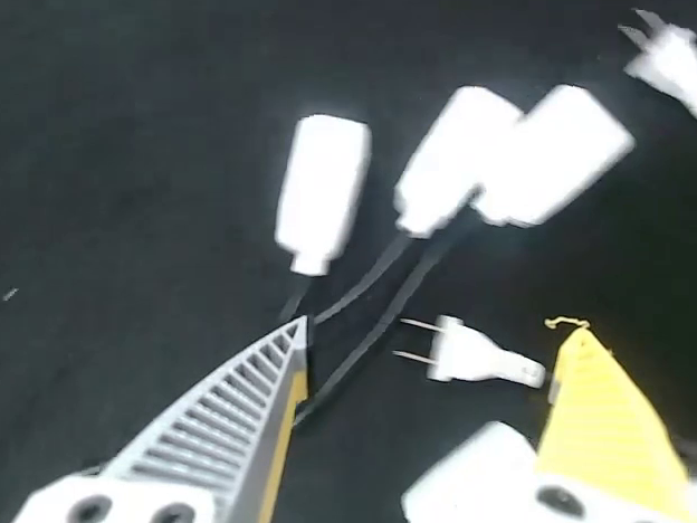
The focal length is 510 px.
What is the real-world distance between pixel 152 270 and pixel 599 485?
0.575 feet

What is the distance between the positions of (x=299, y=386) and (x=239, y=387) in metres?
0.02

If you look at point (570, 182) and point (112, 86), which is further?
point (112, 86)

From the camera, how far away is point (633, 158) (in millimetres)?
212

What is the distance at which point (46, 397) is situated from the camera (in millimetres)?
200

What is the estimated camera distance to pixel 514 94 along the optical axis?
0.21 m

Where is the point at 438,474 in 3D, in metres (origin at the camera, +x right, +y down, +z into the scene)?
(0.035, 0.082, 0.198)

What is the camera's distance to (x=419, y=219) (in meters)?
0.19

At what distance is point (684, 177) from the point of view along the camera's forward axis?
0.21 m

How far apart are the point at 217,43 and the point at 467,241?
0.14m

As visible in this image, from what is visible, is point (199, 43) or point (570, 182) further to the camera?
point (199, 43)

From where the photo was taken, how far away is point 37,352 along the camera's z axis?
0.663ft

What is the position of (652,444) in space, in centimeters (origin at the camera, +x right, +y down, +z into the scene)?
(5.0, 3.0, 8.5)

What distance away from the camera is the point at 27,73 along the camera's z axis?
0.701ft

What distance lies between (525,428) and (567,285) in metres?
0.06

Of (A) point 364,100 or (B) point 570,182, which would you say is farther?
(A) point 364,100

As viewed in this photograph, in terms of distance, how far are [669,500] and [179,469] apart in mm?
73

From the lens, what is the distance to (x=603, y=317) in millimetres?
205

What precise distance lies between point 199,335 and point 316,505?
0.08 meters

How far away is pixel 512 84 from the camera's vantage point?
21.4cm

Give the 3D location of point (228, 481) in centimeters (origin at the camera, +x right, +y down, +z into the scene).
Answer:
(-1.9, 3.4, 8.0)
